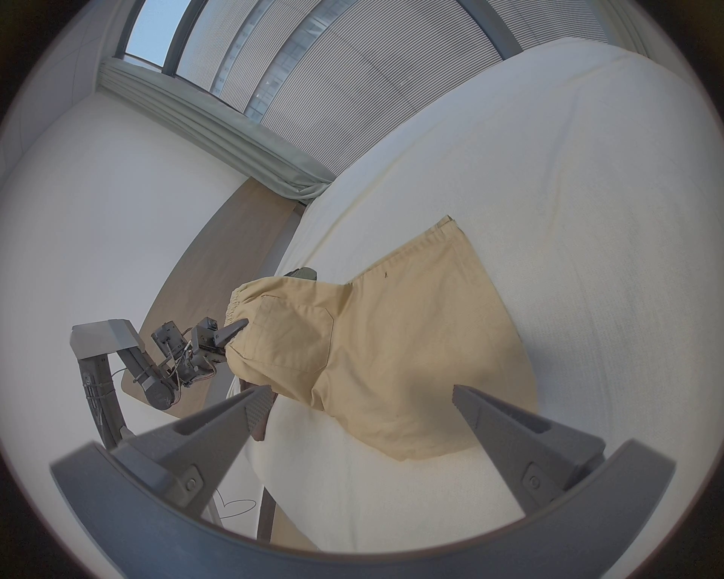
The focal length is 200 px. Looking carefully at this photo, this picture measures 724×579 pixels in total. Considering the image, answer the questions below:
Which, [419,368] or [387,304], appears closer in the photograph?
[419,368]

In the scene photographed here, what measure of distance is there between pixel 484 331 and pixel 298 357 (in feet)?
0.844

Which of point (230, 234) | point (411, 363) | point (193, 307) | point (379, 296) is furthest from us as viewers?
point (230, 234)

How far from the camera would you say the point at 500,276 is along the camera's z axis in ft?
0.577

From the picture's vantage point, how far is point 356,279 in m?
0.369

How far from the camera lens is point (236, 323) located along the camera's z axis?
288 mm

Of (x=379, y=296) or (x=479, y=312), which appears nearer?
(x=479, y=312)

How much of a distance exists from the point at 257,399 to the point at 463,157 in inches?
17.96

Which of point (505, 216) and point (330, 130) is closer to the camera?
point (505, 216)

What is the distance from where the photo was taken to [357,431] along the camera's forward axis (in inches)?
7.58

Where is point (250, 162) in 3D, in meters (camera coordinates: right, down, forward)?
(-0.701, -0.814, 1.007)

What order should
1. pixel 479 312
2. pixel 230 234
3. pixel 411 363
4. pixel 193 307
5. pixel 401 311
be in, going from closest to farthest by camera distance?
pixel 479 312
pixel 411 363
pixel 401 311
pixel 193 307
pixel 230 234

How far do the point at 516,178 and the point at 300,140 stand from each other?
1.318 m

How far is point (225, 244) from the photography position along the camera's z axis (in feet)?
3.035

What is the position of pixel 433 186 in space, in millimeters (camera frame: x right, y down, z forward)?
(139, -198, 333)

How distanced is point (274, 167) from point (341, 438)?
1.379 meters

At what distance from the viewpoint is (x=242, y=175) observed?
3.620 ft

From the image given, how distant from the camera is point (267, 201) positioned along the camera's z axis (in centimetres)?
115.1

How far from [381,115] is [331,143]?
1.163ft

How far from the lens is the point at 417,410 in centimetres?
17.2

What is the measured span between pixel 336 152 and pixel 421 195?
1.085 meters

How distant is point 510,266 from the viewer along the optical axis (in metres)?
0.171

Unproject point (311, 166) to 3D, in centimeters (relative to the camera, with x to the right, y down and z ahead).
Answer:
(-31.9, -79.5, 111.0)
